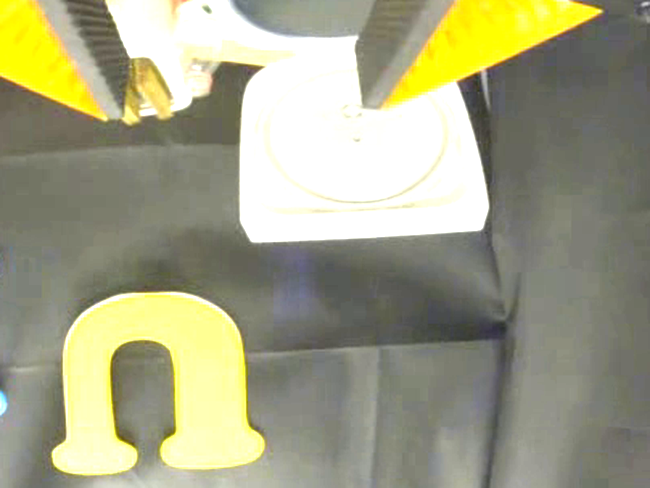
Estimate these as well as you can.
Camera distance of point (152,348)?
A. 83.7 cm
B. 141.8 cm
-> A
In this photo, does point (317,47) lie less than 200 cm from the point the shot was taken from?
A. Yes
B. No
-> A
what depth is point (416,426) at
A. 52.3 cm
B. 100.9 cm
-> B
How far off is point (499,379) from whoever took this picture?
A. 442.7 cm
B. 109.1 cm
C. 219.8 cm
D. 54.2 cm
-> B
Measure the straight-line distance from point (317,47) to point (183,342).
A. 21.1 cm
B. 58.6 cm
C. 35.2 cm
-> B
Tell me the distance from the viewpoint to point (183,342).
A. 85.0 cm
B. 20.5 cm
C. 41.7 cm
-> A
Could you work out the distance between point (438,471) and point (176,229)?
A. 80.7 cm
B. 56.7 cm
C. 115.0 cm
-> A
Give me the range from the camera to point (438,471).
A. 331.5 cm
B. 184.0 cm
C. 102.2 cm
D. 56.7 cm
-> C
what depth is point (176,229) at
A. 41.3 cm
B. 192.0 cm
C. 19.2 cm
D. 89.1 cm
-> D
